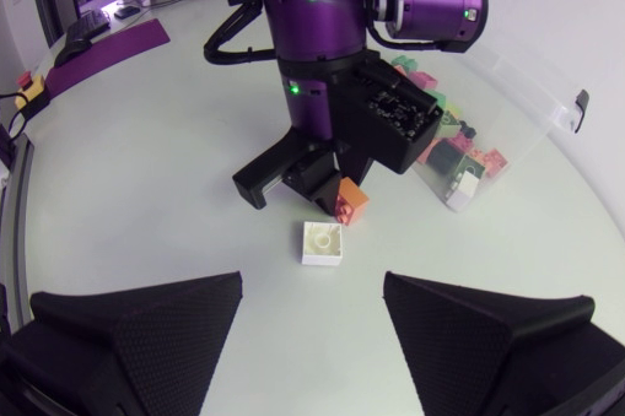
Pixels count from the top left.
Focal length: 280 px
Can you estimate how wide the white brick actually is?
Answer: 3.3 cm
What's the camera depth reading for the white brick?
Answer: 23.7 cm
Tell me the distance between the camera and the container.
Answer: 16.1 cm
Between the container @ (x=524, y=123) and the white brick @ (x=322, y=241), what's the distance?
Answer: 19.4 cm
